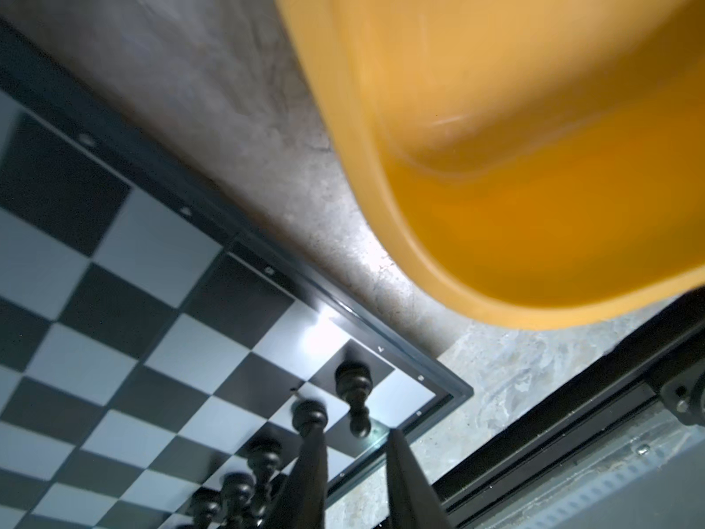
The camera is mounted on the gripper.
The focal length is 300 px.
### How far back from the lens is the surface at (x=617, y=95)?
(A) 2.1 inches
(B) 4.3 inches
B

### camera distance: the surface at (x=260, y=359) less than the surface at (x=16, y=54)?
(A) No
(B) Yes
A

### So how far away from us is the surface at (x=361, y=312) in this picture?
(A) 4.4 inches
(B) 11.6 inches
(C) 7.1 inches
A

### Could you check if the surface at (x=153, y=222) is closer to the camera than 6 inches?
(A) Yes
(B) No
A

